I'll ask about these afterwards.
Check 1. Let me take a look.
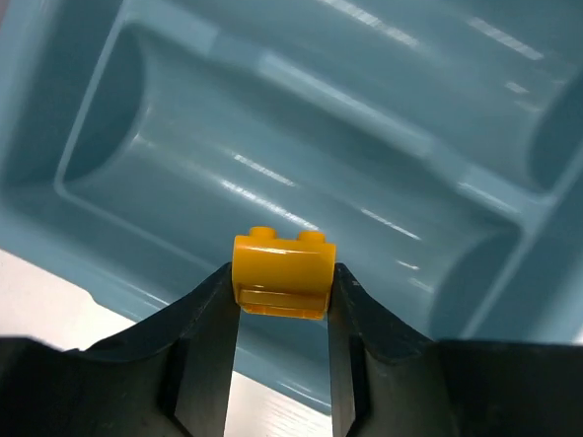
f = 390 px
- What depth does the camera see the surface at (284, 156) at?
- about 10.0 inches
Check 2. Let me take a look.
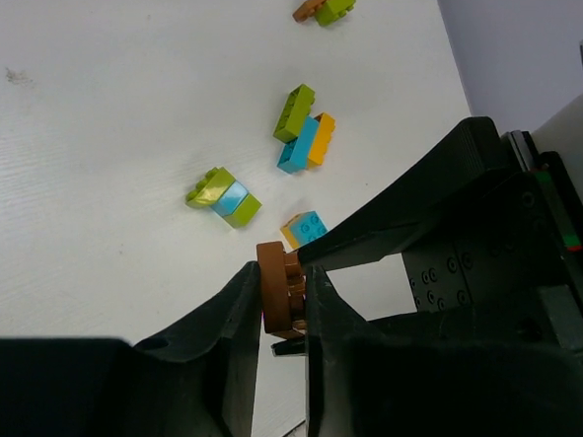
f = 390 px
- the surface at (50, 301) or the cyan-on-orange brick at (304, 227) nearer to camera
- the surface at (50, 301)
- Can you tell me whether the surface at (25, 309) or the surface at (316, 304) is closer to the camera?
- the surface at (316, 304)
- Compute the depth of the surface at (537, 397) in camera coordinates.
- about 1.2 inches
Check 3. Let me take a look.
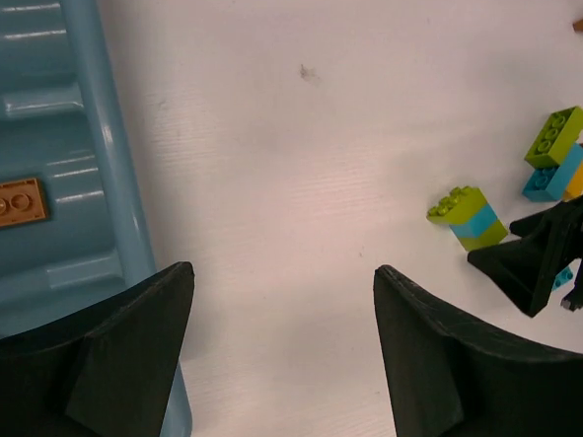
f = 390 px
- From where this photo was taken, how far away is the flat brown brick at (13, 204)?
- about 11.5 inches
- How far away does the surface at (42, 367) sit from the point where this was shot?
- about 2.5 inches
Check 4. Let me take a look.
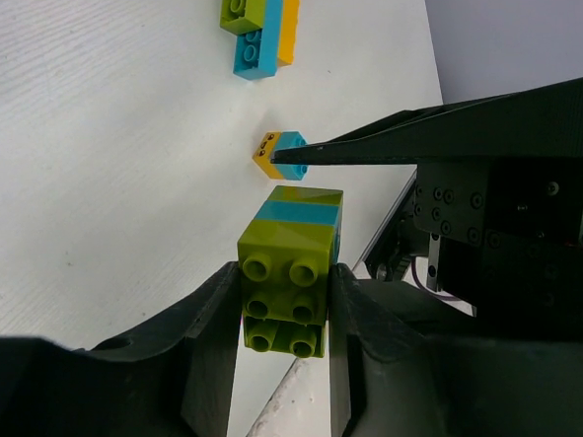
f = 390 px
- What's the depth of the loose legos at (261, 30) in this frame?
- about 12.2 inches
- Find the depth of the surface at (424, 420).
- about 1.6 inches
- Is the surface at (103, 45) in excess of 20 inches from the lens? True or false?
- false
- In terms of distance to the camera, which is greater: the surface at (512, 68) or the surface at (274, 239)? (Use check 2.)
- the surface at (512, 68)
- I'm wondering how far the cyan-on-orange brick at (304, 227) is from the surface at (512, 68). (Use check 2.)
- about 18.7 inches
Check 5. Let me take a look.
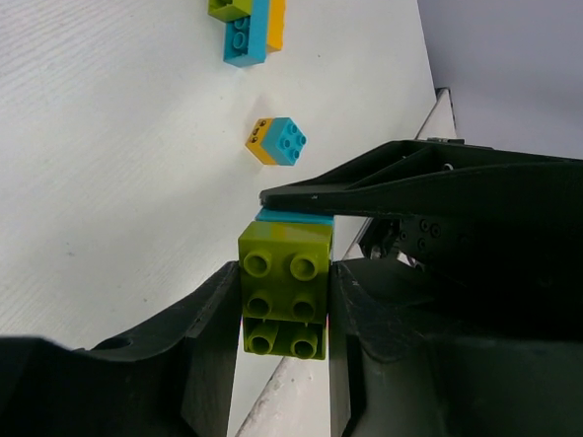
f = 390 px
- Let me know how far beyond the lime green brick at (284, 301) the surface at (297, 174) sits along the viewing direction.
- about 11.2 inches
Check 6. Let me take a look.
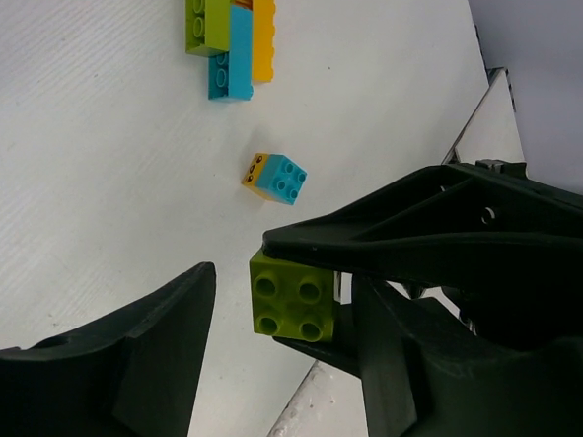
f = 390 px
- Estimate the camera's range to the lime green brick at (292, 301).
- about 5.4 inches
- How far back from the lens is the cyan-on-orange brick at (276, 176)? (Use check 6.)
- about 12.3 inches
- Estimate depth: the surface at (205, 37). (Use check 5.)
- about 12.3 inches
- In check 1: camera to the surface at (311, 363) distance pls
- about 7.4 inches
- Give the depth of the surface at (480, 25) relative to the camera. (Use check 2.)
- about 25.2 inches
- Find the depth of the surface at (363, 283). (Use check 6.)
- about 4.8 inches
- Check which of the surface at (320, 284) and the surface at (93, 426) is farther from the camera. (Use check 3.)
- the surface at (320, 284)
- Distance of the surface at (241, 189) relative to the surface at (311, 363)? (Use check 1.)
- about 4.8 inches
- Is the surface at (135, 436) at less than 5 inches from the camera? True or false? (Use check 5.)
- true
